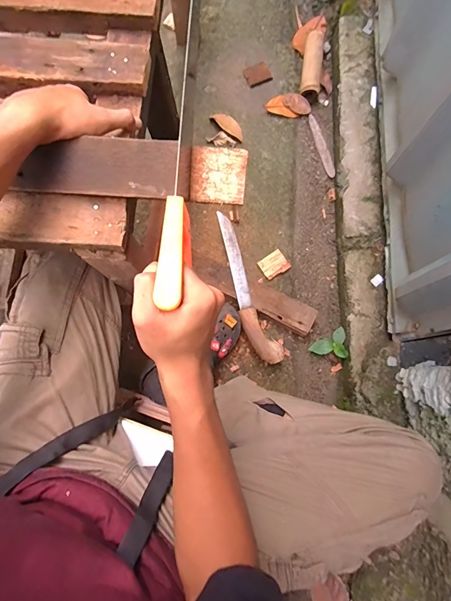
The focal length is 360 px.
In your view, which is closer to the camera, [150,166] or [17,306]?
[150,166]

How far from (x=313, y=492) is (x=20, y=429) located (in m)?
0.374

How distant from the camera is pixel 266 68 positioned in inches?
37.20

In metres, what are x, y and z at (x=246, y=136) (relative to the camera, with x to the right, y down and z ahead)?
(0.055, -0.422, 0.912)

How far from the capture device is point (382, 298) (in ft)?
2.513

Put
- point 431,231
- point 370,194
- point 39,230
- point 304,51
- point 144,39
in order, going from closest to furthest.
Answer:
1. point 39,230
2. point 144,39
3. point 431,231
4. point 370,194
5. point 304,51

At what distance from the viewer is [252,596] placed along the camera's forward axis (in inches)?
11.72

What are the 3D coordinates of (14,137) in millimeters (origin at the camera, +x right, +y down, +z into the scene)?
(-187, -145, 316)

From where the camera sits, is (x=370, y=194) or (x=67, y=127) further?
(x=370, y=194)

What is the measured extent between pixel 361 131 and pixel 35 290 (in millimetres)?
790

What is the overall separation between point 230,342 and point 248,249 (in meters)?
0.234

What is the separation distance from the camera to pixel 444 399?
21.64 inches

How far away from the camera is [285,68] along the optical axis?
95.6 centimetres

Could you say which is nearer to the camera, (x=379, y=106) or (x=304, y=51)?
(x=379, y=106)

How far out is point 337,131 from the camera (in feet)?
2.915

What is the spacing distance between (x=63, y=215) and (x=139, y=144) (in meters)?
0.119

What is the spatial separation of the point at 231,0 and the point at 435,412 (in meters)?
1.163

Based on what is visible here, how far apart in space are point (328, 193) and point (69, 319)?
2.252 feet

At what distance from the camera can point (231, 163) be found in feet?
1.275

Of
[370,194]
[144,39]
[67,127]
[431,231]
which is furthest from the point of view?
[370,194]

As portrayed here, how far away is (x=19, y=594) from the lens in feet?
0.809

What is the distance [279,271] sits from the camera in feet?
2.701

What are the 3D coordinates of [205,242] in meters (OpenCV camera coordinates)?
(-0.048, -0.139, 0.847)
